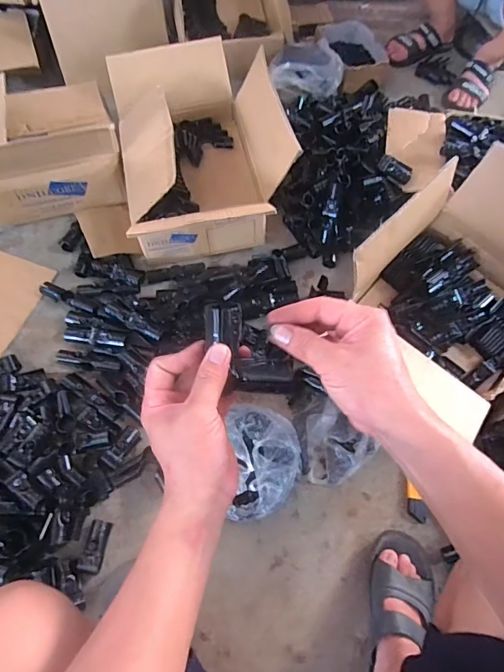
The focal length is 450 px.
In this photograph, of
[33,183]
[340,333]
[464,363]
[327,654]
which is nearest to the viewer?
[340,333]

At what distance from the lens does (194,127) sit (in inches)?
42.31

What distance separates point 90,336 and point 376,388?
682 millimetres

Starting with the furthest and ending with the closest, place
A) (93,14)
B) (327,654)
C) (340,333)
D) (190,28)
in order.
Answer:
(190,28) → (93,14) → (327,654) → (340,333)

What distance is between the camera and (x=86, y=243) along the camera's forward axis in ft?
3.220

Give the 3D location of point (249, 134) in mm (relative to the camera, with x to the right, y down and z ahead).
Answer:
(-7, -441, 987)

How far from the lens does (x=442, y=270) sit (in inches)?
36.20

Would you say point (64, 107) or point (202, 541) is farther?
point (64, 107)

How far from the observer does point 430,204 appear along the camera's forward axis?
33.42 inches

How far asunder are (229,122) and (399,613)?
104.4 centimetres

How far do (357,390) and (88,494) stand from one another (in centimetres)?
59.7

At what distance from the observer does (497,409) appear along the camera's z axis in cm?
78.7

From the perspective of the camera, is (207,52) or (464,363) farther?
(207,52)

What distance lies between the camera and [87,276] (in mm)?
968

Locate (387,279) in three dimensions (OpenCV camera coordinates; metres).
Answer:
(0.279, -0.117, 0.942)

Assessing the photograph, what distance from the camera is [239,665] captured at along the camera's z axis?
2.281 ft

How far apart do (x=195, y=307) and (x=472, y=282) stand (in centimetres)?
55.8

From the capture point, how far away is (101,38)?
4.021ft

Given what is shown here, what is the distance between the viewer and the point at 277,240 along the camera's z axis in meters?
1.049

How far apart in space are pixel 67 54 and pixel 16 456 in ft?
3.542

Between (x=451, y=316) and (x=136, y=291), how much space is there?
64.1cm

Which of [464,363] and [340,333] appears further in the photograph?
[464,363]

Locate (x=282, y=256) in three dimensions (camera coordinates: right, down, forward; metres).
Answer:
(0.066, -0.177, 1.005)
